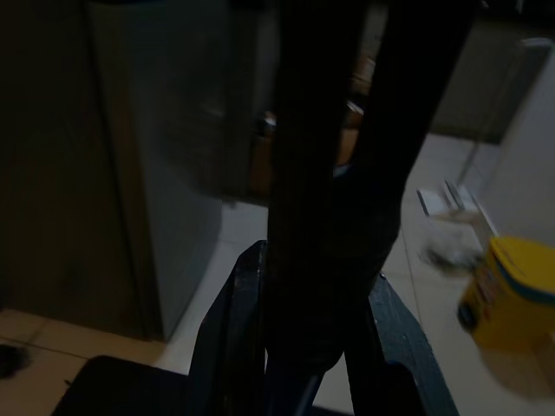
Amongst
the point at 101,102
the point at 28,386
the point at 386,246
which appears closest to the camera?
the point at 386,246

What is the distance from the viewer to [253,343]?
2.67 inches

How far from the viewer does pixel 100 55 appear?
597 mm

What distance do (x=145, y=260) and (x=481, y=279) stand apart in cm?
105.1

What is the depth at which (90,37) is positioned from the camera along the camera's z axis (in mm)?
582

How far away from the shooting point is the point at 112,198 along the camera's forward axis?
75.7 centimetres

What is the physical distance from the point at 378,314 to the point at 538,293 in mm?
1161

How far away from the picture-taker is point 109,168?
718 millimetres

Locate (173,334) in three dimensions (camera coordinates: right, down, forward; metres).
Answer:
(-0.341, 0.403, 1.108)

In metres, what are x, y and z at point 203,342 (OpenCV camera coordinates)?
(-0.016, 0.028, 0.072)

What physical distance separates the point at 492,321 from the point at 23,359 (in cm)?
136.8

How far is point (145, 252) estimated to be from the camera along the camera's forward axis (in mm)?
836

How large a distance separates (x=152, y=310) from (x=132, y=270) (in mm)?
152

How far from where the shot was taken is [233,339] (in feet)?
0.223

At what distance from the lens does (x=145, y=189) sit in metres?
0.749

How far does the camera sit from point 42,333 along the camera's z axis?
102.6 centimetres

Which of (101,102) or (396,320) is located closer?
(396,320)

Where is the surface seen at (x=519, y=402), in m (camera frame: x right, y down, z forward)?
(0.687, 0.567, 1.014)

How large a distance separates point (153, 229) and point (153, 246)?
0.144 feet

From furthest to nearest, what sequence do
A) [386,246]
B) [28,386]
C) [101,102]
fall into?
[28,386], [101,102], [386,246]

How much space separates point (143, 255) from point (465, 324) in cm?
107.4

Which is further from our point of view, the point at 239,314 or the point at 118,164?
the point at 118,164
